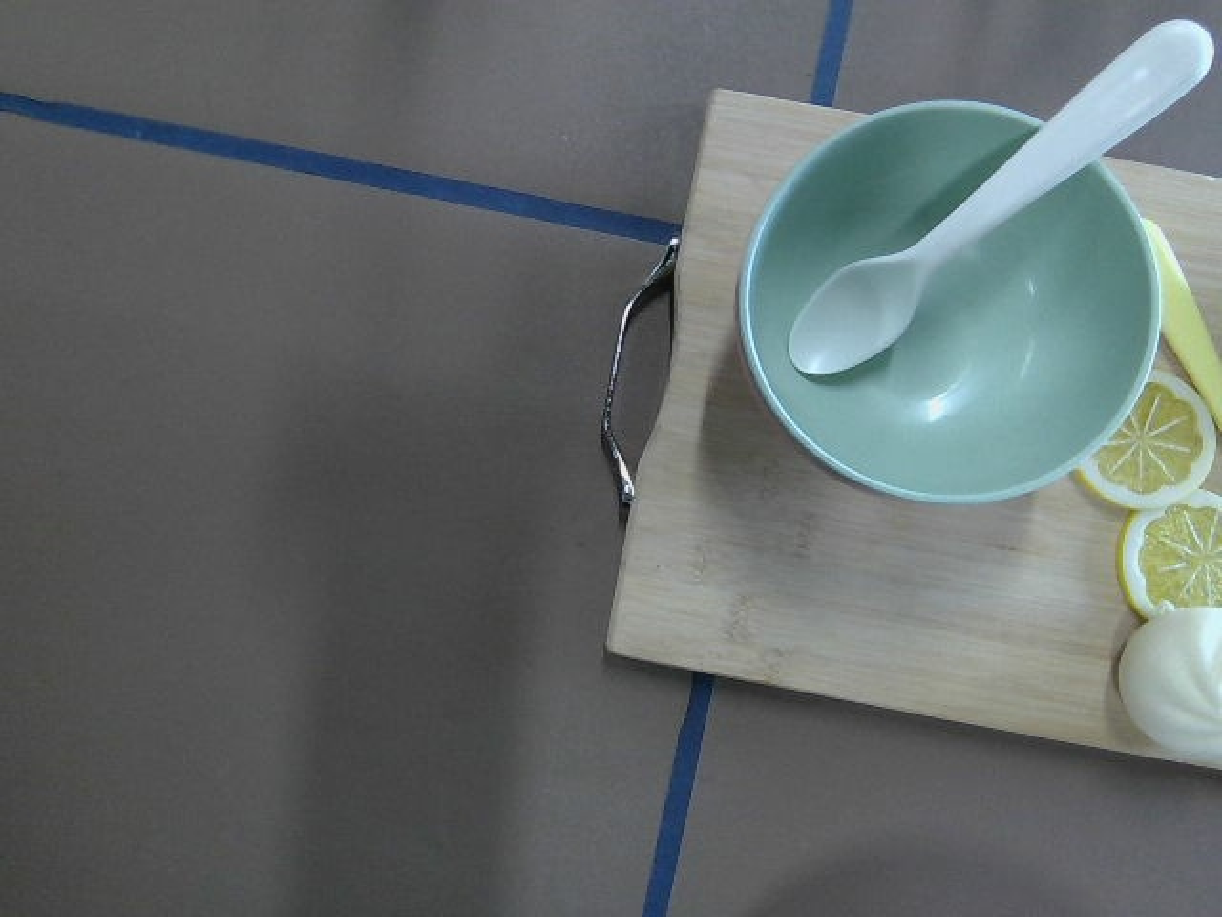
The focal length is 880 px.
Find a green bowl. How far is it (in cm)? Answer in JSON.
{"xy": [1016, 371], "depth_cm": 32.9}
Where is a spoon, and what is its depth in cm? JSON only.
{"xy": [854, 316], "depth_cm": 33.0}
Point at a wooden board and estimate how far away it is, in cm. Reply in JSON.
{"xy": [770, 572], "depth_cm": 36.1}
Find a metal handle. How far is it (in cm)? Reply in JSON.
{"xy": [659, 277], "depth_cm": 37.6}
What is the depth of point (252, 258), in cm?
37.8
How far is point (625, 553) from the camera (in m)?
0.36
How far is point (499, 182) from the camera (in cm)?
37.9
